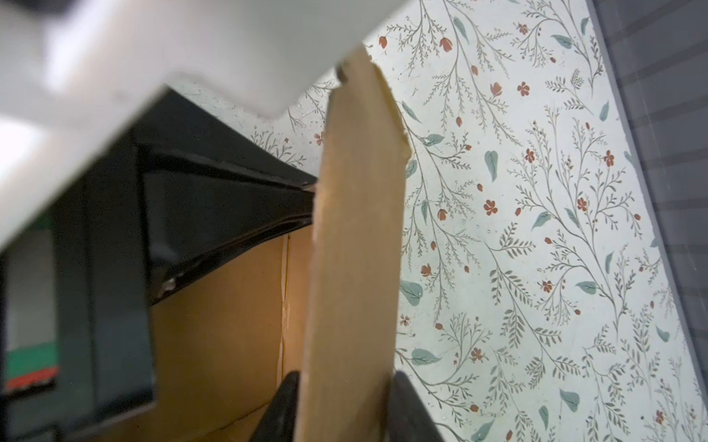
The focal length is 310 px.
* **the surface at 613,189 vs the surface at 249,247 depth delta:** 28.1 centimetres
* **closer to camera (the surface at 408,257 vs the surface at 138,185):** the surface at 138,185
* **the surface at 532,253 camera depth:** 34.9 centimetres
